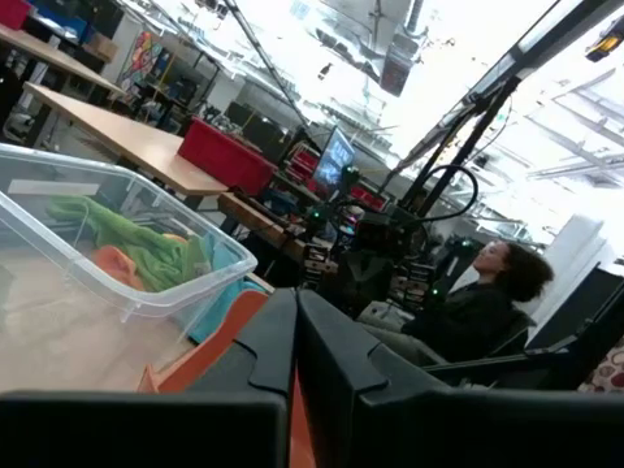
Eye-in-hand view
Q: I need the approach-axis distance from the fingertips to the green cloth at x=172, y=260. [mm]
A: roughly 309 mm
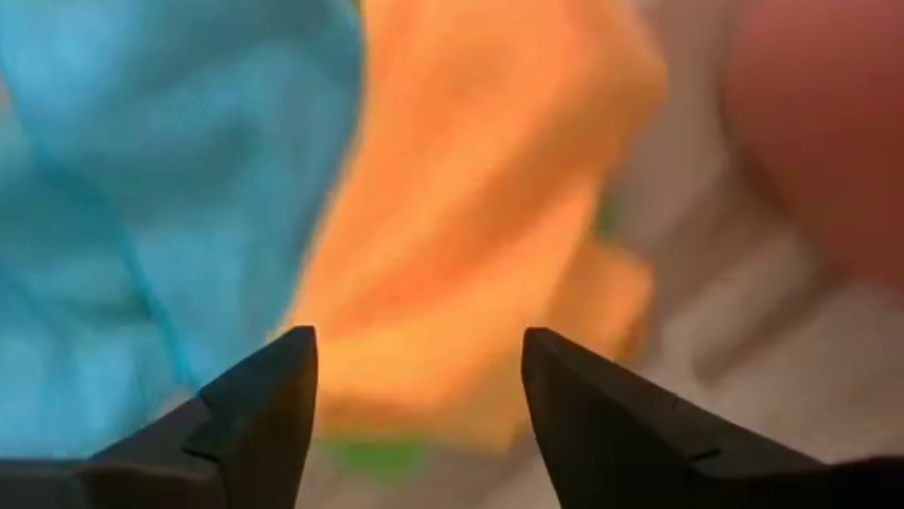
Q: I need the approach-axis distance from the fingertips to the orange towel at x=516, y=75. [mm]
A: roughly 67 mm
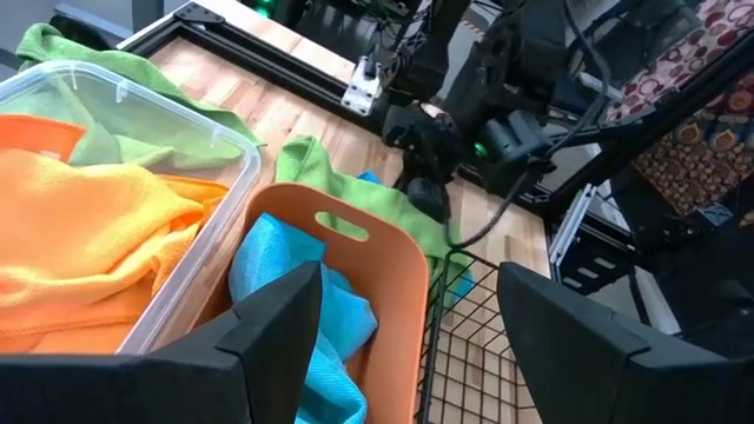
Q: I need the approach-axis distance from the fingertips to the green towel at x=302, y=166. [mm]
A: roughly 397 mm
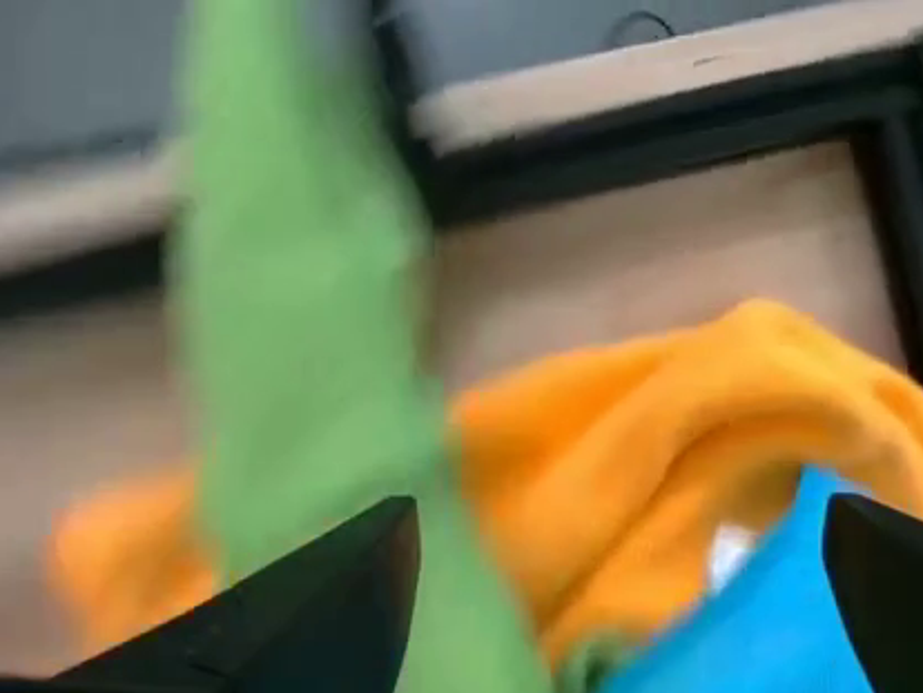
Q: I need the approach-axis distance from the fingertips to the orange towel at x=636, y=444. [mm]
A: roughly 100 mm
